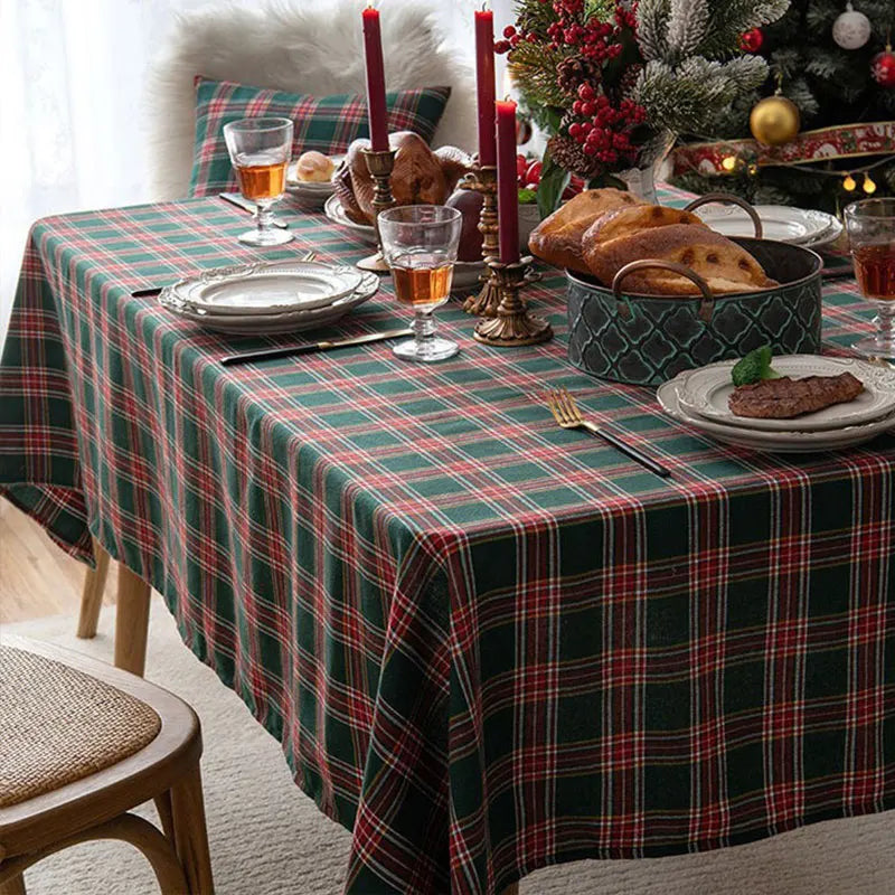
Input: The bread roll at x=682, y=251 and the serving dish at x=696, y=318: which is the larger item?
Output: bigger is the serving dish
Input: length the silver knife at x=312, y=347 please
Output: It's about 22 centimetres long.
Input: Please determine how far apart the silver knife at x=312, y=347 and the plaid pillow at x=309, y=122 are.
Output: 136 centimetres or so.
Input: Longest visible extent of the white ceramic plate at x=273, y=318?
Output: close to 25 centimetres
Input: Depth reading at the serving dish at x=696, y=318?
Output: Roughly 249 centimetres.
